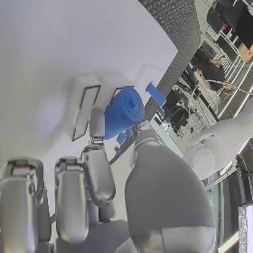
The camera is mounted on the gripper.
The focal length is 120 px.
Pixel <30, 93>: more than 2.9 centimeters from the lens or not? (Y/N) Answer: Y
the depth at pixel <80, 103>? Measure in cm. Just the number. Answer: 9.4
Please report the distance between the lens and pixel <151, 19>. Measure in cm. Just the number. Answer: 11.8
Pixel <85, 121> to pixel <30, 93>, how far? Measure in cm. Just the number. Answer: 6.0
